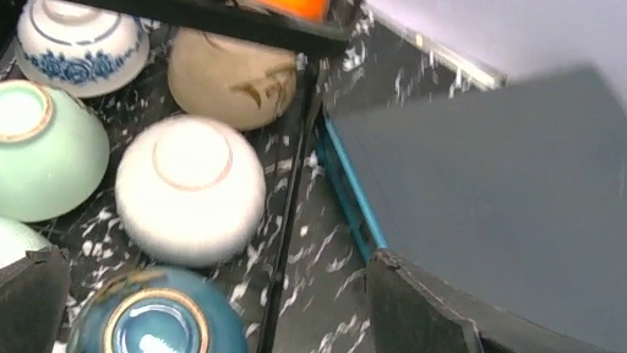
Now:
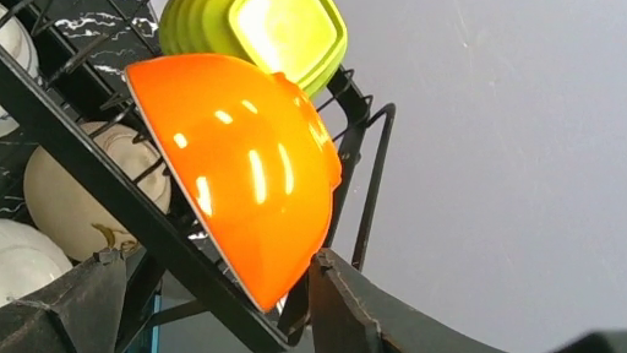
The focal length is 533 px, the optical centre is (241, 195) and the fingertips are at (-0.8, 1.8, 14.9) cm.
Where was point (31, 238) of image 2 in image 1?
[181, 121]
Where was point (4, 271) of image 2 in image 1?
[166, 150]
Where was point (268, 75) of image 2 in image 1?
out of view
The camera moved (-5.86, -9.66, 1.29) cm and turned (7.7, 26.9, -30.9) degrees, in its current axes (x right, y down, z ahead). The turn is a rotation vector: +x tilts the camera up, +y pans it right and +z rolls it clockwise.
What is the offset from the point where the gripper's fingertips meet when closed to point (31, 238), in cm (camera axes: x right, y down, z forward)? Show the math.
Match in image 1: (181, 121)
Lens distortion: small
Corrected for the turn = (181, 121) rotated by (-7.7, -26.9, 30.9) degrees = (-54, 88)
Shift in y = 88 - 238 = -150 px
Pixels from centre = 88 - 195 = -107 px
Depth = (focal length * move down - pixels from centre * move ahead) / shift = (533 * (-9.66) - (-107) * 1.29) / (-150) = (-5148.78 - (-138.03)) / (-150) = -5010.75 / (-150) = 33.4 cm
Right of the camera = (x - centre x) * depth / focal length = (31 - 241) * 33.4 / 533 = -13.2 cm
Down from the camera = (y - centre y) * depth / focal length = (238 - 195) * 33.4 / 533 = 2.7 cm
Offset = (right, down, depth) - fingertips = (-13.2, 2.7, 33.4) - (-0.8, 1.8, 14.9) = (-12.4, 0.9, 18.5) cm
If I closed now, would that point be between the fingertips? no
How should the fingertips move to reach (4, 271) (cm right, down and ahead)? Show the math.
Match in image 1: (166, 150)
Lens distortion: small
Corrected for the turn = (166, 150) rotated by (-7.7, -26.9, 30.9) degrees = (-92, 105)
Shift in y = 105 - 271 = -166 px
Pixels from centre = 105 - 195 = -90 px
Depth = (focal length * move down - pixels from centre * move ahead) / shift = (533 * (-9.66) - (-90) * 1.29) / (-166) = (-5148.78 - (-116.1)) / (-166) = -5032.68 / (-166) = 30.3 cm
Right of the camera = (x - centre x) * depth / focal length = (4 - 241) * 30.3 / 533 = -13.5 cm
Down from the camera = (y - centre y) * depth / focal length = (271 - 195) * 30.3 / 533 = 4.3 cm
Offset = (right, down, depth) - fingertips = (-13.5, 4.3, 30.3) - (-0.8, 1.8, 14.9) = (-12.7, 2.5, 15.4) cm
If I closed now, would that point be between the fingertips? no
